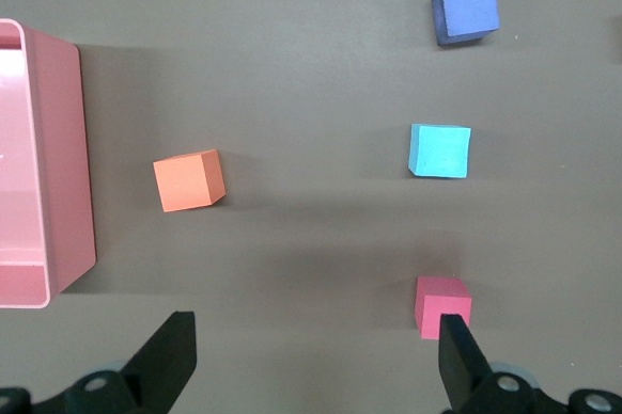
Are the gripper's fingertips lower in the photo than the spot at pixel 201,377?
No
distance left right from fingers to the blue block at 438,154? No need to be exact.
Right by 0.12 m
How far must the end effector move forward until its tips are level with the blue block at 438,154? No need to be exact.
0.32 m
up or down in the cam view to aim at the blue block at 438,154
Up
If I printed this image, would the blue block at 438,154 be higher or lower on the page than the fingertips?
Higher
